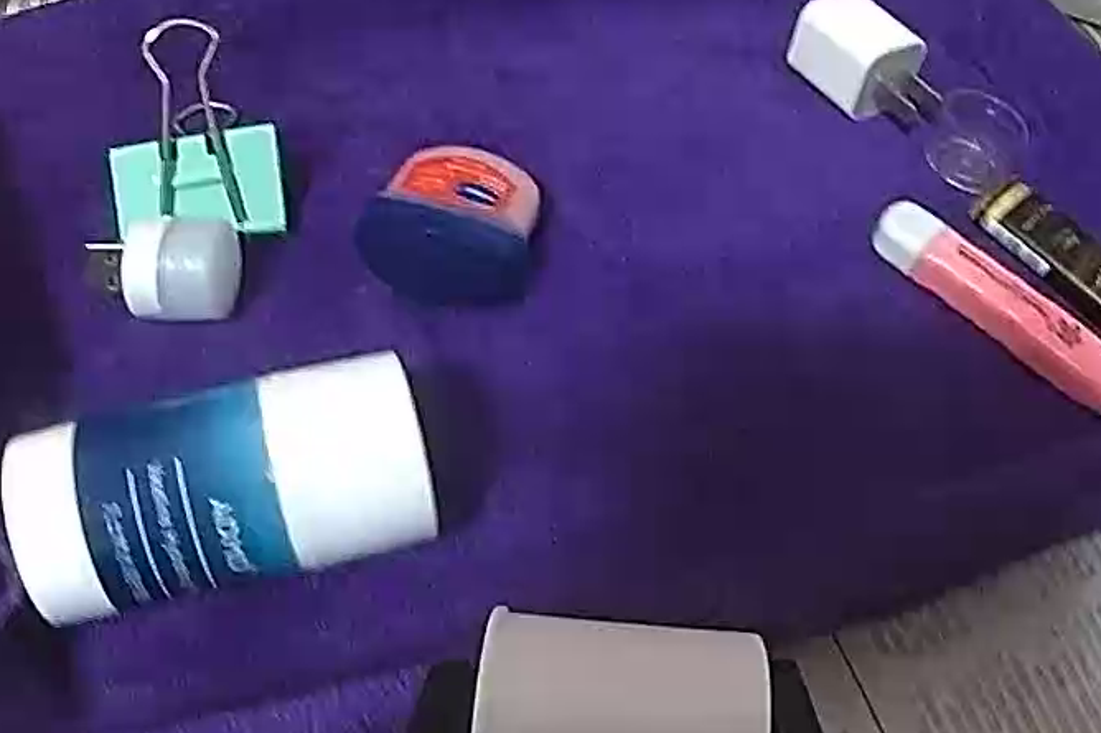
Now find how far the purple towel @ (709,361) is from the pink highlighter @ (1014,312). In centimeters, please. 7.9 cm
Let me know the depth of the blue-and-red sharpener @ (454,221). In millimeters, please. 213 mm
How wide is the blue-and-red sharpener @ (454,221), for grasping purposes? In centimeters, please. 3.7 cm
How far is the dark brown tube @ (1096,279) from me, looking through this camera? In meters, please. 0.248 m
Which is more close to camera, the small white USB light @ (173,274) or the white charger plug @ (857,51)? the small white USB light
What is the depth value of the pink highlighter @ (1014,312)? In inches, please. 9.2 in
